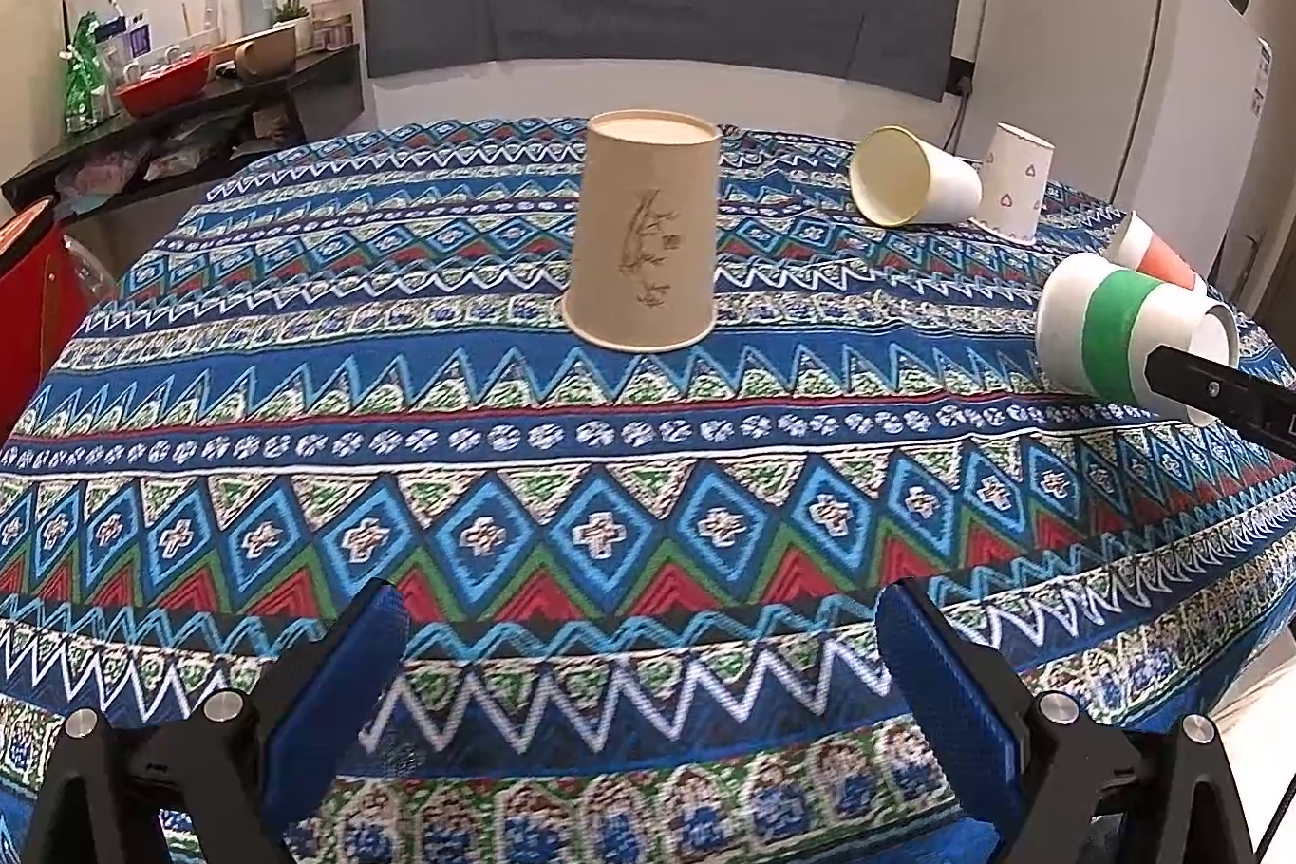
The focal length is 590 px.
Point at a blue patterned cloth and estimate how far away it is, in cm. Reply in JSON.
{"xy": [642, 767], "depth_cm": 11.6}
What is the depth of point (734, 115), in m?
1.012
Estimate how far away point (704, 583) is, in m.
0.161
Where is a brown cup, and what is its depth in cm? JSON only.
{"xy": [648, 211], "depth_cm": 20.4}
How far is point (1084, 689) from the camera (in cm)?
12.0
